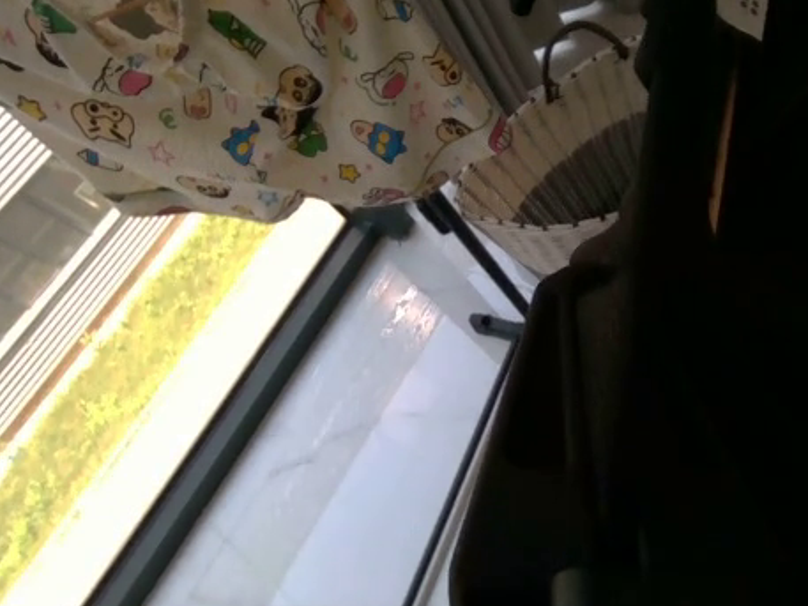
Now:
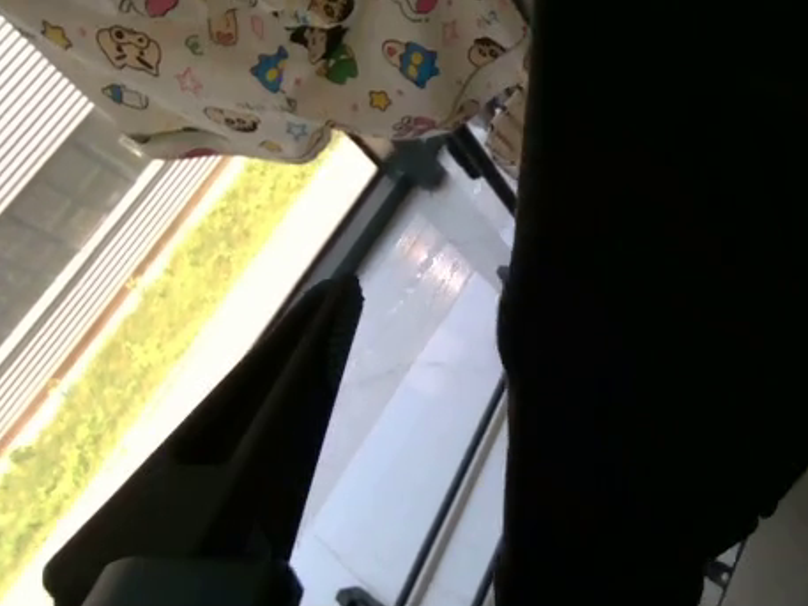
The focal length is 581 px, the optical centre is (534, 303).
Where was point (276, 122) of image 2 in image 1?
[247, 190]
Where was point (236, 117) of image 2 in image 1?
[207, 185]
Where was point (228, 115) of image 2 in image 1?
[200, 183]
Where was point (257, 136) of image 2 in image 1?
[228, 201]
